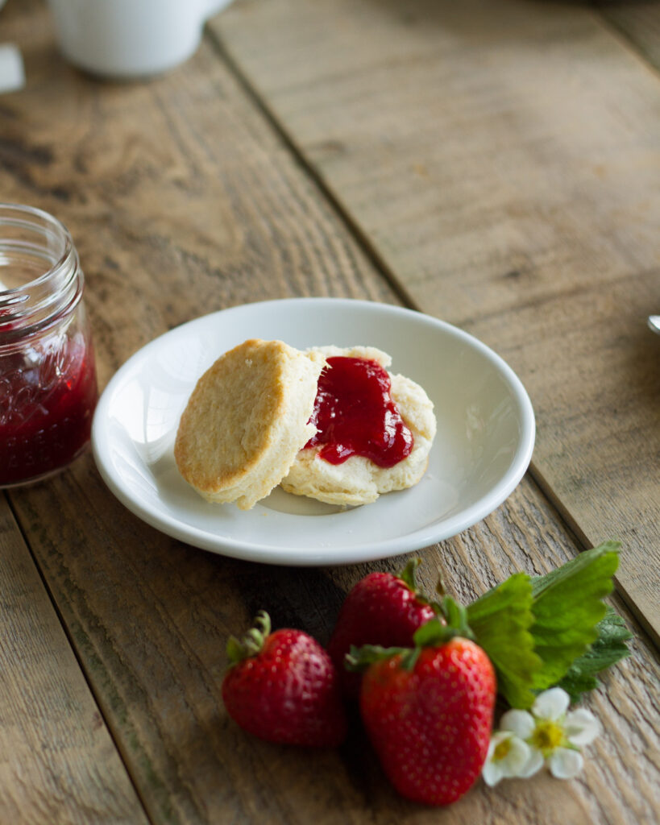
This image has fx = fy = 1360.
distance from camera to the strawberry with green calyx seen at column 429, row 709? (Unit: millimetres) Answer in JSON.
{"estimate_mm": 397}
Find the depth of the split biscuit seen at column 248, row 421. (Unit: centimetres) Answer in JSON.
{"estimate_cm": 48.6}
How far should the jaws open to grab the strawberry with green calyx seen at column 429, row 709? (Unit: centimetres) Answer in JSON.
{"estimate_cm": 3.9}
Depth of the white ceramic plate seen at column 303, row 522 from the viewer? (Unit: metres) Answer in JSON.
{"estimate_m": 0.500}
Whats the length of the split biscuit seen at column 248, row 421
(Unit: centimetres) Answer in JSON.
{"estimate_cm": 6.3}
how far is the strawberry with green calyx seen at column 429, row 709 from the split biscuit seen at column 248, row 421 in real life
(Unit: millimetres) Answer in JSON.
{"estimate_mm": 135}
